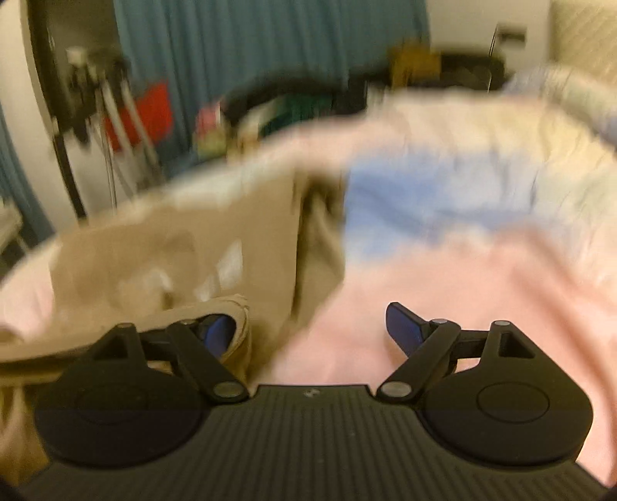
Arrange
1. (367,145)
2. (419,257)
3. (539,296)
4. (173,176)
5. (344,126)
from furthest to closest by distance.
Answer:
(173,176) → (344,126) → (367,145) → (419,257) → (539,296)

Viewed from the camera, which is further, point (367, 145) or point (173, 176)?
point (173, 176)

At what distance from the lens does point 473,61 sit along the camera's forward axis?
3.644ft

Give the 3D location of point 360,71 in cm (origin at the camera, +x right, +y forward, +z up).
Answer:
(27.1, 143.4, 98.3)

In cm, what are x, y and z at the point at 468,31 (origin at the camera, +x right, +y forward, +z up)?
(89.7, 114.7, 122.3)

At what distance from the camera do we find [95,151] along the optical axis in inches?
46.76

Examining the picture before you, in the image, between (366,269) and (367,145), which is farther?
(367,145)

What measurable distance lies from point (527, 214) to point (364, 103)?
0.99 metres

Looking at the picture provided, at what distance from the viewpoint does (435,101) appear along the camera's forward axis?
1.628ft

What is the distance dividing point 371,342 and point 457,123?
413mm

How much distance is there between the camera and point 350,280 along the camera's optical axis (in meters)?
0.23

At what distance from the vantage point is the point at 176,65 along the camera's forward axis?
1.10m

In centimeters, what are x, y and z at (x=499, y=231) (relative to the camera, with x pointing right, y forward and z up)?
(18.6, 24.4, 1.1)

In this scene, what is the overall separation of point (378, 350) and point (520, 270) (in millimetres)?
146

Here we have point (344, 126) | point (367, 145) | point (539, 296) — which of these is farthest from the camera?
point (344, 126)

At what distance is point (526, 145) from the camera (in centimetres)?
34.5

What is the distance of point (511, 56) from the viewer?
987mm

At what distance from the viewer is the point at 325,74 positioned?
1384 millimetres

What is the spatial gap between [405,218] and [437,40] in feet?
6.05

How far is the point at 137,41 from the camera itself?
92.3cm

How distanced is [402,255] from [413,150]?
0.704 ft

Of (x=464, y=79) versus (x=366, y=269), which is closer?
(x=366, y=269)

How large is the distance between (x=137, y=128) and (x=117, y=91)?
0.599ft
